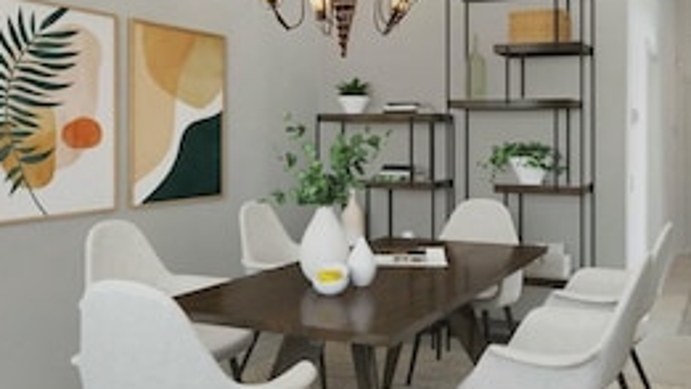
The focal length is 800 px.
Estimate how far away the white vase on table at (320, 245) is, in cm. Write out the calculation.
Endpoints: (325, 206), (324, 293)
True size ≈ 32.5 cm
Apparent size = √((325 - 324)² + (293 - 206)²) = 87 px
Depth = focal length · true size / apparent size = 800 · 32.5 / 87 = 298.9 cm
